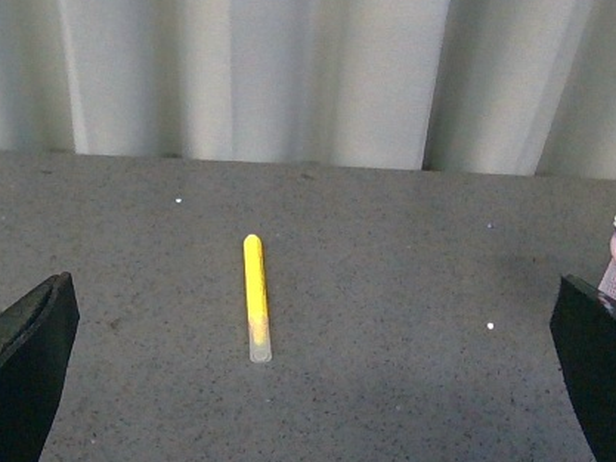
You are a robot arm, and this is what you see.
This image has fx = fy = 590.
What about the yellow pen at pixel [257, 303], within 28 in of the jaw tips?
Yes.

